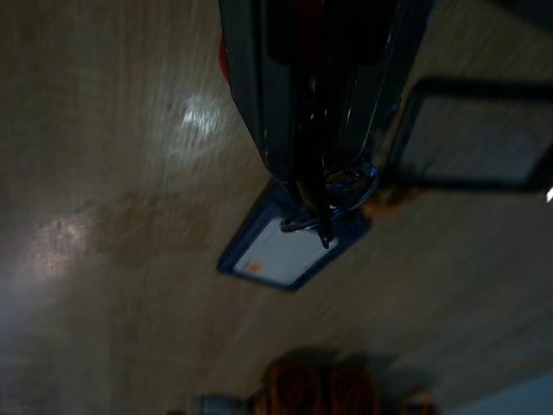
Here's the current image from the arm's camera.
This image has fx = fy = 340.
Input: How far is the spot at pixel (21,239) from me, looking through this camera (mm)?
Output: 235 mm
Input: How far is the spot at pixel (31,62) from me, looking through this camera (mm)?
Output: 149 mm
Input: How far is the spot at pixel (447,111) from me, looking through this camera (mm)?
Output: 173 mm
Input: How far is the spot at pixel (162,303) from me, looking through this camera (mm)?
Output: 300 mm
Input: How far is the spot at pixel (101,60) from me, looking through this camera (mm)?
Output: 149 mm
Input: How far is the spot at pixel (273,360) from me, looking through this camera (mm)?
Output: 396 mm
